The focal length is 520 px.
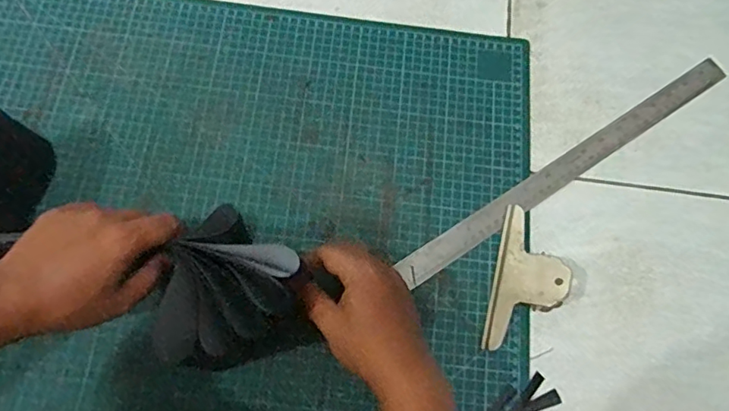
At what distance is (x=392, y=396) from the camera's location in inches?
14.20

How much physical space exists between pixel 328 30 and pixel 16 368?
0.450 m

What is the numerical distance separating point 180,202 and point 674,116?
20.78 inches

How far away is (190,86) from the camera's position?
0.550 meters

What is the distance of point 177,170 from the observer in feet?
1.719

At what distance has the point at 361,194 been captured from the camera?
52.9cm

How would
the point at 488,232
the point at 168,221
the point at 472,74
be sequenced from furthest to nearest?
the point at 472,74 → the point at 488,232 → the point at 168,221

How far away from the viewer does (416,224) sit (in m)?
0.524

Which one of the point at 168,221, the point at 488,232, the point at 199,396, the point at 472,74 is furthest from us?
the point at 472,74

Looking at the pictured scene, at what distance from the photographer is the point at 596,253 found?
0.525 m

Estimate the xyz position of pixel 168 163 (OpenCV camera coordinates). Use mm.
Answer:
(-198, -42, 525)

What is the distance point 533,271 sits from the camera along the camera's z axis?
49.1 cm

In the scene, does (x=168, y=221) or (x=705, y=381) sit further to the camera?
(x=705, y=381)

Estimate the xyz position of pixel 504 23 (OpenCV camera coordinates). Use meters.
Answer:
(0.159, -0.207, 0.599)

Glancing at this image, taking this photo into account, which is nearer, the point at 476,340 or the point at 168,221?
the point at 168,221

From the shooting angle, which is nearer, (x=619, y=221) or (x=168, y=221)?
(x=168, y=221)

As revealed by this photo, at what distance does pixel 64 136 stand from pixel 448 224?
1.312 ft

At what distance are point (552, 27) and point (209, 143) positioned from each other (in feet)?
1.324

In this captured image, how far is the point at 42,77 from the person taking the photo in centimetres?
54.4

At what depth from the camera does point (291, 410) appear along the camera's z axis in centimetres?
46.9

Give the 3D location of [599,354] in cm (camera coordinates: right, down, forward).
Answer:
(22.1, 13.9, 49.9)

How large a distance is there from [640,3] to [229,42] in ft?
1.547

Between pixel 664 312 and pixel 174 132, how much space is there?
51.6cm
